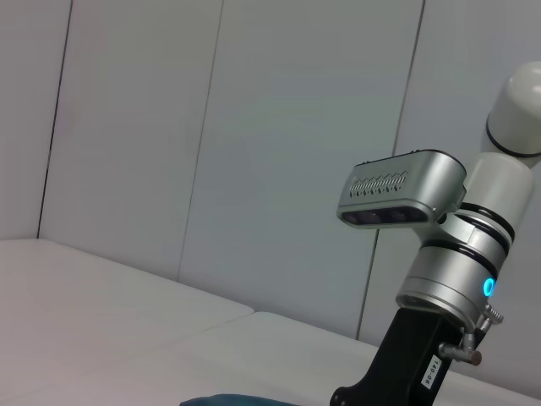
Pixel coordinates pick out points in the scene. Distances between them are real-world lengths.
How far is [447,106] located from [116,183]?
26.97 inches

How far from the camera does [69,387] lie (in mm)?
536

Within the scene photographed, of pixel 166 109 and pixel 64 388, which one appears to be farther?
pixel 166 109

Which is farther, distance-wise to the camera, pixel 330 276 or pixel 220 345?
pixel 330 276

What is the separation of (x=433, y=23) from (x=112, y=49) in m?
0.659

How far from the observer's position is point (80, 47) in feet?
3.763

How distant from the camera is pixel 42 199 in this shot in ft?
3.938

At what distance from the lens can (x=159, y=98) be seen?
1065 millimetres

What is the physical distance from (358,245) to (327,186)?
117mm

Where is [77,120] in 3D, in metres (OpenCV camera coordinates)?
(-0.416, -0.191, 1.154)

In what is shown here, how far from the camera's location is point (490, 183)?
42.3 cm

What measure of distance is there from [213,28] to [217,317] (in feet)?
1.819

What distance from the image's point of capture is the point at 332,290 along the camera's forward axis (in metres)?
0.902

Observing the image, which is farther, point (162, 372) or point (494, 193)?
point (162, 372)

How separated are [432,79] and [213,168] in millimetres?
432

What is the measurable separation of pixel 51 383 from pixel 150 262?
546 millimetres

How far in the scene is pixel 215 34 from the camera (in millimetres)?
1008

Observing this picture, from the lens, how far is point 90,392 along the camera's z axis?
53.1 centimetres

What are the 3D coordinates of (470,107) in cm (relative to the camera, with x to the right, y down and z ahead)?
(31.7, -15.2, 80.1)

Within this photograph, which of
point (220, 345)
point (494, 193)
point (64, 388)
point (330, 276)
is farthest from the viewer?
point (330, 276)

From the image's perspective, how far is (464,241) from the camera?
0.400m

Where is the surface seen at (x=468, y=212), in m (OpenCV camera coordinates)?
(0.161, 0.005, 0.410)

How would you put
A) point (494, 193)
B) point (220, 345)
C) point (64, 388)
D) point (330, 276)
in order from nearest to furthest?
point (494, 193)
point (64, 388)
point (220, 345)
point (330, 276)
